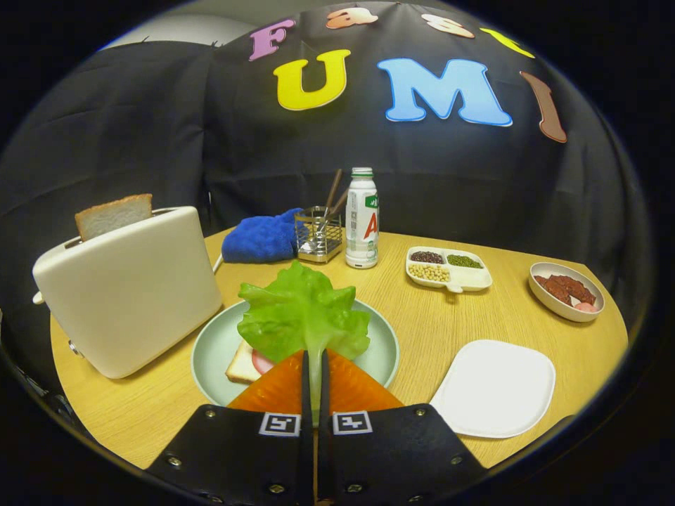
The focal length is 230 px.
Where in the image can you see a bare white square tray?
[494, 386]

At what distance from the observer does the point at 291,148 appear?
691mm

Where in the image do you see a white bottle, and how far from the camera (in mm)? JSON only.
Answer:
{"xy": [362, 217], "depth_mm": 401}

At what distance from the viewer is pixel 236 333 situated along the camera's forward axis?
243mm

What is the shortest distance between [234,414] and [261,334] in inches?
4.03

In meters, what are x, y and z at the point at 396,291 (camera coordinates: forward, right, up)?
(0.359, 0.097, -0.070)

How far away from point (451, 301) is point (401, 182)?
1.354 feet

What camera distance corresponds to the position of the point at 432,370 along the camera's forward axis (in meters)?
0.198

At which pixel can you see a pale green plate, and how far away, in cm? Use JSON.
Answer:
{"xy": [212, 347], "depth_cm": 20.7}

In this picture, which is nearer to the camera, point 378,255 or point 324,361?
point 324,361

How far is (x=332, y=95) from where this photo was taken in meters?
0.566

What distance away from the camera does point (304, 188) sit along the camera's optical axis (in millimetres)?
726

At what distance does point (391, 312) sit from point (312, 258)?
0.718 feet

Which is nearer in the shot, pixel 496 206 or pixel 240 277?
pixel 240 277

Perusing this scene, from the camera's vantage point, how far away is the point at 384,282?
389mm

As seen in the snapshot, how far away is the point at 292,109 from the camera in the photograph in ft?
2.081

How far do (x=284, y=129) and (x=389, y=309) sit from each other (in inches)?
28.69

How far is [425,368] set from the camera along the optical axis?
0.202 m

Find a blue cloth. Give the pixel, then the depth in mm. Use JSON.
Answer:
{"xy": [261, 239], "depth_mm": 451}

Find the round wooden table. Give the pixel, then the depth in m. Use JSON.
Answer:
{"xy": [416, 315], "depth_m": 0.292}

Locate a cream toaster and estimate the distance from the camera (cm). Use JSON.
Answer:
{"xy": [131, 292], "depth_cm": 15.7}

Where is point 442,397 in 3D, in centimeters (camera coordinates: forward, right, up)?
(15.3, 10.1, -14.8)
